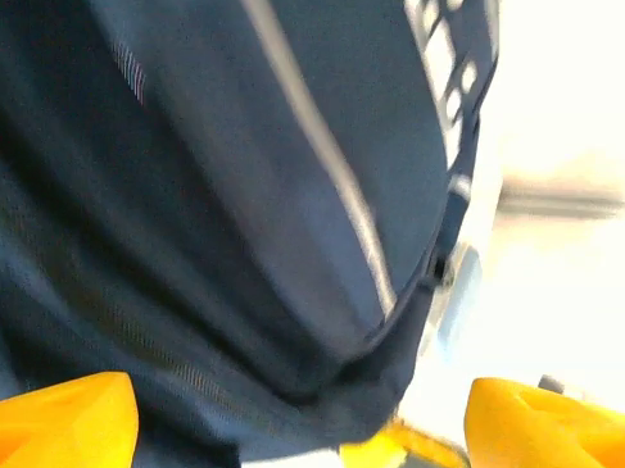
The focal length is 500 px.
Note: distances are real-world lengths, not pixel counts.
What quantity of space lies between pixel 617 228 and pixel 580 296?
0.448ft

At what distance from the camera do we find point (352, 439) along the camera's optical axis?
0.219 meters

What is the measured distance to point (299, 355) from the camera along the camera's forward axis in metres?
0.207

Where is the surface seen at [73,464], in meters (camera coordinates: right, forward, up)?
(-0.034, 0.069, -0.033)

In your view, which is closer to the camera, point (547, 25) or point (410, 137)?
point (410, 137)

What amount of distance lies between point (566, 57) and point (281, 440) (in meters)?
0.625

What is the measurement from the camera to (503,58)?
2.191 ft

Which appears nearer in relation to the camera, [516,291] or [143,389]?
[143,389]

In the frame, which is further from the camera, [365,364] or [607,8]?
[607,8]

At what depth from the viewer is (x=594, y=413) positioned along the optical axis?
0.075 metres

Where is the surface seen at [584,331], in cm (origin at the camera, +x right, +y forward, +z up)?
(41.1, 76.4, -14.7)

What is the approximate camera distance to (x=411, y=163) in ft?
0.821

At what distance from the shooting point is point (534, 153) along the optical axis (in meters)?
0.804

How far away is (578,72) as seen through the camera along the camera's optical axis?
64.2cm

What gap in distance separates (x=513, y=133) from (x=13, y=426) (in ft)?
2.682

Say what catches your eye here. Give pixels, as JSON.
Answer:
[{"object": "student bag", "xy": [208, 157]}]

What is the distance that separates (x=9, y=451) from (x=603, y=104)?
0.763m

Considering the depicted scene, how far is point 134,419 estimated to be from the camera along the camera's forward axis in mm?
93
